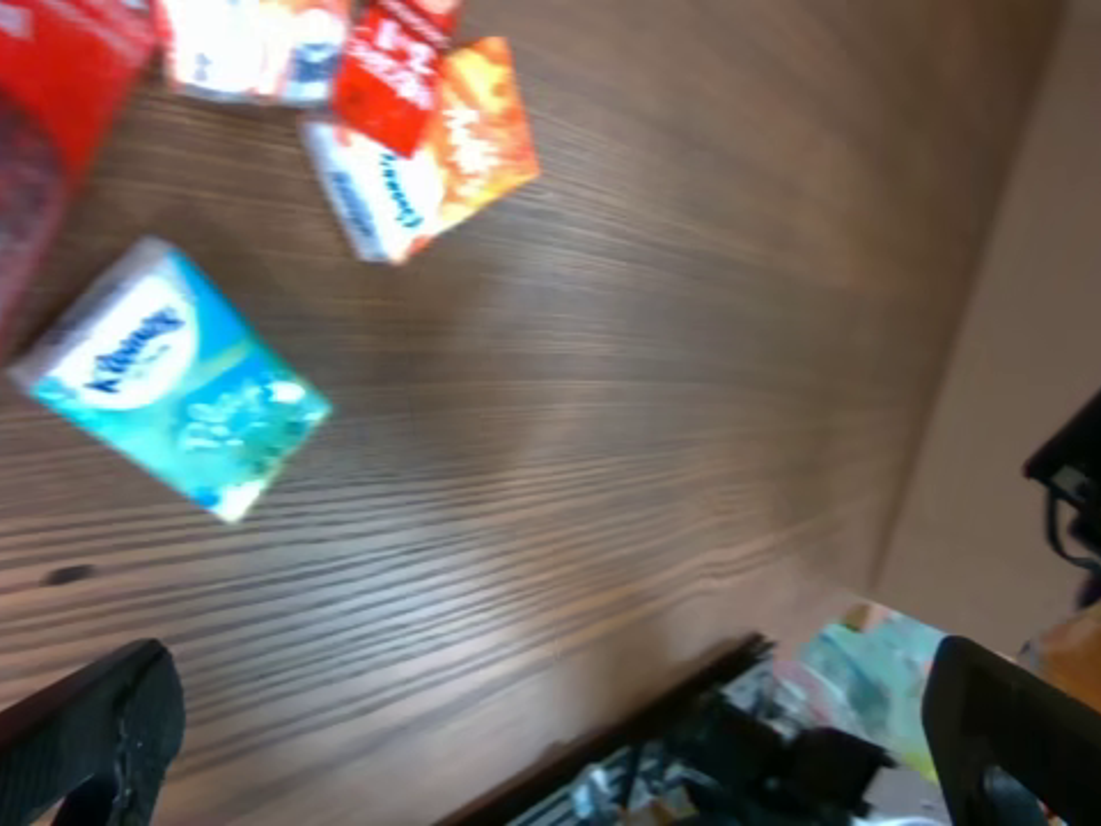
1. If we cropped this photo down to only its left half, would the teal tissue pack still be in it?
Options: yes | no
yes
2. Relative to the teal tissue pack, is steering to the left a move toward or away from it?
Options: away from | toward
toward
